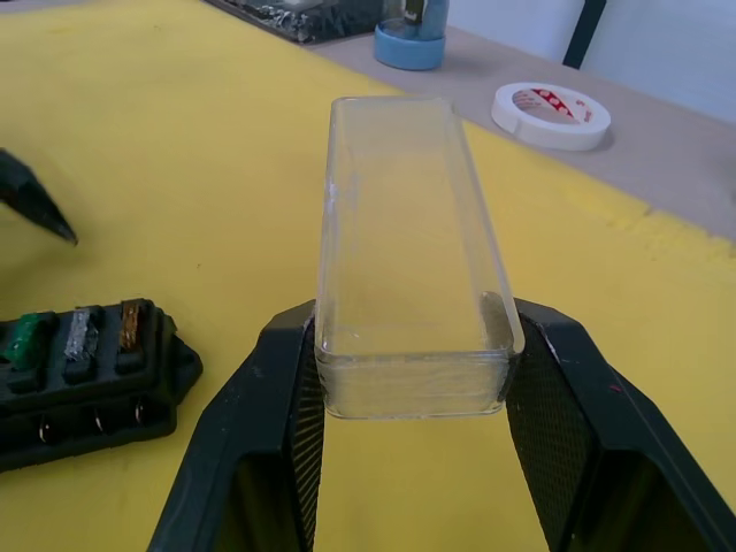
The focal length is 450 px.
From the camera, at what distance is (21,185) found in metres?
0.202

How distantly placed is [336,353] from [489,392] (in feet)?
0.092

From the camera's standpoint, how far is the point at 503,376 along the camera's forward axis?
0.077 metres

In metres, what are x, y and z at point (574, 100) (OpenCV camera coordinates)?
(0.194, -0.162, 0.429)

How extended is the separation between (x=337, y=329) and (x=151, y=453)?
4.42 inches

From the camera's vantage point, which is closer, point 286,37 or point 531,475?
point 531,475

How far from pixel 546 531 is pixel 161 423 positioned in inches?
5.11

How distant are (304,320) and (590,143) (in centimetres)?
39.2

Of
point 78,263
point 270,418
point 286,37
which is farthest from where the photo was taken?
point 286,37

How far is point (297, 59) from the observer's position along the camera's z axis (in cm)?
42.5

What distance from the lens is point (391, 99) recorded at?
0.435 feet

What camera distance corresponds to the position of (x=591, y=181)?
0.316m

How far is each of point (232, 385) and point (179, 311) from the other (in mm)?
146

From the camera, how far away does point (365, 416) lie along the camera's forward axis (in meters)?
0.086

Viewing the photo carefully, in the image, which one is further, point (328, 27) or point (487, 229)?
point (328, 27)

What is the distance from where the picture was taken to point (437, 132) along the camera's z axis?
0.127 m

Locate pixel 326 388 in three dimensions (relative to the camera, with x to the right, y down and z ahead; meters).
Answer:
(-0.008, 0.020, 0.079)

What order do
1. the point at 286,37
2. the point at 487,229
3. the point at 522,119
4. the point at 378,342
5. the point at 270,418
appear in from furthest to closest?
the point at 286,37
the point at 522,119
the point at 487,229
the point at 378,342
the point at 270,418

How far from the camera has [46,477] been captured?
0.484 feet

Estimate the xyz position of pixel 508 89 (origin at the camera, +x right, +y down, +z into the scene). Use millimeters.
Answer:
(133, -175, 436)

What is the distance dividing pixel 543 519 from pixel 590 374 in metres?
0.026

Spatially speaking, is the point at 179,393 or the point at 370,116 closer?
the point at 370,116

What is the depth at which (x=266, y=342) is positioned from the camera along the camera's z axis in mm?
74
